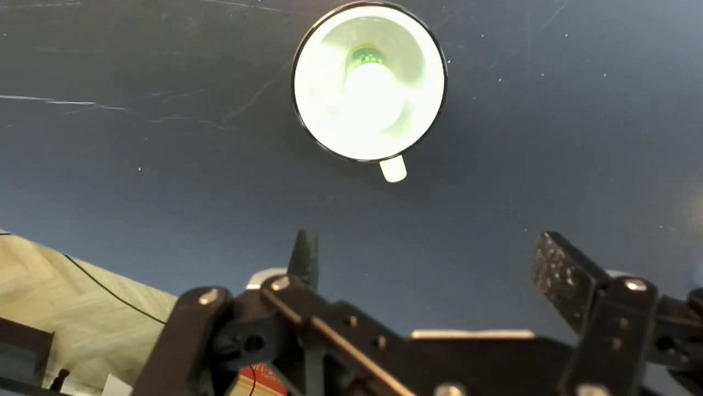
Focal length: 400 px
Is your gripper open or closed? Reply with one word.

Open

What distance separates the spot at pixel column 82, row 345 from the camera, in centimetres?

153.6cm

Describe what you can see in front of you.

A white mug with a dark rim stands on a dark, scratched tabletop, with something green and white inside it. The black fingers of the gripper are at the bottom of the view. Past the table's edge, a light wooden floor with a cable on it is visible in the lower left.

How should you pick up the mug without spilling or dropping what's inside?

Grip it firmly and keep it upright.

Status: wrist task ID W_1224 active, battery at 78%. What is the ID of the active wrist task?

W_1224

